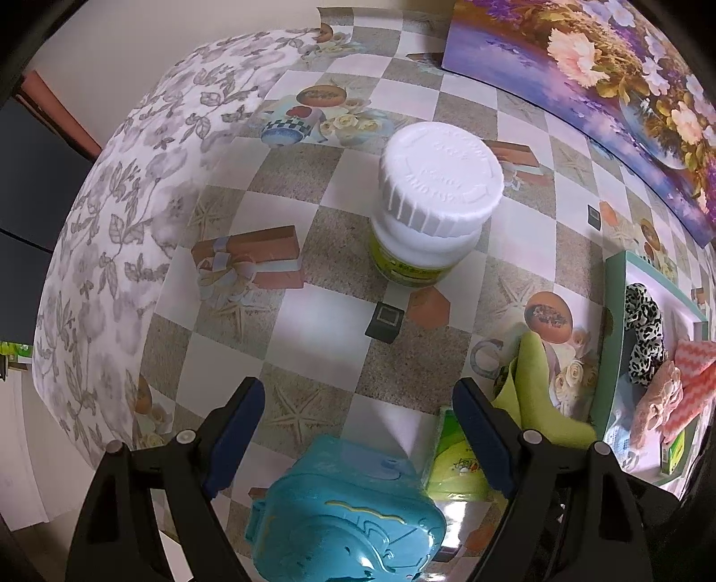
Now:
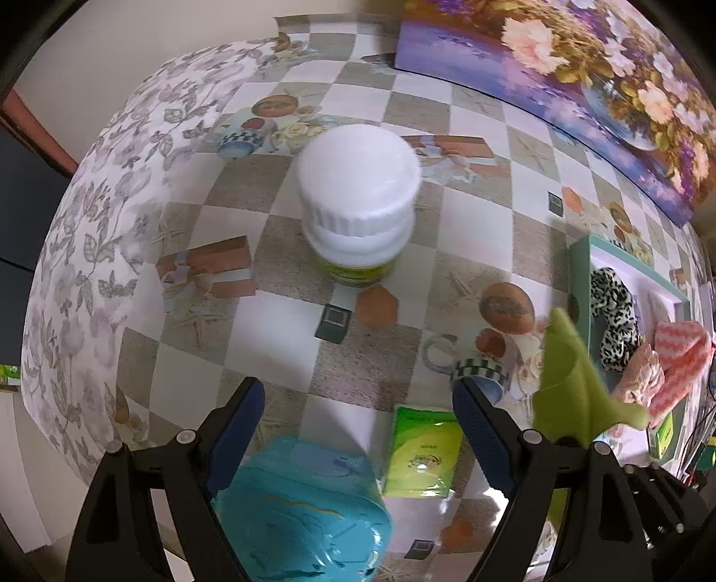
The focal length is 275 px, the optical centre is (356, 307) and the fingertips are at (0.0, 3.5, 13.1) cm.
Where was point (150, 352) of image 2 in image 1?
[180, 340]
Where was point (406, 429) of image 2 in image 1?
[452, 432]
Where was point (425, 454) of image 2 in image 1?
[468, 458]
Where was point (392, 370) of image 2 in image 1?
[441, 372]
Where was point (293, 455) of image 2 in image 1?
[343, 456]
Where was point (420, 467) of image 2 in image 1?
[463, 470]
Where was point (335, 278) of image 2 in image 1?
[393, 276]
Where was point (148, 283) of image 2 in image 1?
[182, 268]
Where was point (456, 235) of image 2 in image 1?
[506, 241]
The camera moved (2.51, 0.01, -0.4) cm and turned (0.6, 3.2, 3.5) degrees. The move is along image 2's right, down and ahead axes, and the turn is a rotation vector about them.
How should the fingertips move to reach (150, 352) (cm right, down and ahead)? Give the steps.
In image 1: (180, 340)
Lens distortion: too large to triangulate
Depth by eye ≈ 18.2 cm
Right of the camera ≈ -17.5 cm
Down from the camera ≈ 3.8 cm
From the fingertips = (right, down, depth) - fingertips = (-17.5, 3.8, 18.2) - (0.0, 3.5, 13.1) = (-17.5, 0.3, 5.1) cm
Between the fingers? no
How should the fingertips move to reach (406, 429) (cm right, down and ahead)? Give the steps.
In image 1: (452, 432)
Lens distortion: too large to triangulate
Depth by eye ≈ 15.6 cm
Right of the camera ≈ 3.0 cm
Down from the camera ≈ 7.5 cm
From the fingertips = (right, down, depth) - fingertips = (3.0, 7.5, 15.6) - (0.0, 3.5, 13.1) = (3.0, 4.0, 2.5) cm
Between the fingers? no
